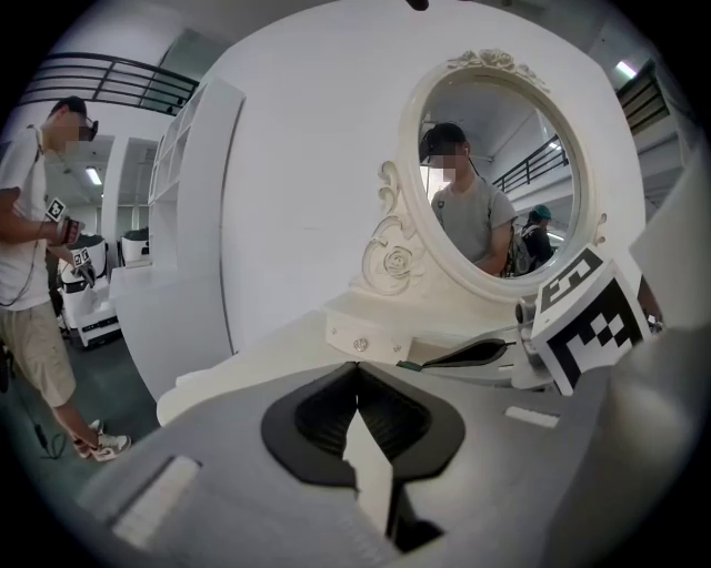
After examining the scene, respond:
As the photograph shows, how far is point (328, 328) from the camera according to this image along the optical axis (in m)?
0.335

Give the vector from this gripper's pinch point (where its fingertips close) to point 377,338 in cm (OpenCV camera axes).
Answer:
(3.3, 4.9, 18.3)

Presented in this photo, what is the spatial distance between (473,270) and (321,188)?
475 millimetres

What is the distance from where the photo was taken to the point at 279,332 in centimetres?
36.0

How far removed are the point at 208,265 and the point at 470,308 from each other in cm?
114.3

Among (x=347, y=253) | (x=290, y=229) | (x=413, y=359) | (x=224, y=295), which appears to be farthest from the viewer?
(x=224, y=295)

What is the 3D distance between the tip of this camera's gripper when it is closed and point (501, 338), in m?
0.138

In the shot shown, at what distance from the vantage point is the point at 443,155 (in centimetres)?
31.9

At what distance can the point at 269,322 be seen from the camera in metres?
0.709

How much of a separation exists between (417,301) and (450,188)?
0.927ft

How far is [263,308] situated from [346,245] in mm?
507

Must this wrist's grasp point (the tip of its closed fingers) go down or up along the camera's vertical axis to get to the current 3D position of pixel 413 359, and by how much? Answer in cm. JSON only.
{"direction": "down", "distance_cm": 10.6}

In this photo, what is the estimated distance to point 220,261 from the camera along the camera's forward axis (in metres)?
0.806

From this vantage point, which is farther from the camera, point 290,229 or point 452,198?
point 290,229

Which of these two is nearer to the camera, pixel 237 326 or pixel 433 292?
pixel 433 292

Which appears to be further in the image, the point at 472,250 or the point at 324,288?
the point at 324,288

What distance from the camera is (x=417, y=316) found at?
0.319m

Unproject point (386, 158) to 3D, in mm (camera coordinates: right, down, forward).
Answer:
(80, -315, 362)

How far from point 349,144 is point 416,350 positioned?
0.562m

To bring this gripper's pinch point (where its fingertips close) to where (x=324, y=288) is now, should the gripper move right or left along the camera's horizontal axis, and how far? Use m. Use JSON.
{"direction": "left", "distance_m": 0.104}

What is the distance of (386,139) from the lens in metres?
0.344

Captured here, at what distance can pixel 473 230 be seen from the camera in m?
0.331

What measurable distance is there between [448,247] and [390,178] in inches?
7.77

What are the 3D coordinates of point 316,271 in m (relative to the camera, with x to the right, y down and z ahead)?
(-0.127, -0.037, 0.545)

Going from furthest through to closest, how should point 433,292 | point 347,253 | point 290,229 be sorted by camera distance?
1. point 290,229
2. point 347,253
3. point 433,292

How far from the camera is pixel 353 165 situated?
0.401 meters

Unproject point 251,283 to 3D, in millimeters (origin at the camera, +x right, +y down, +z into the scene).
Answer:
(-480, 5, 713)
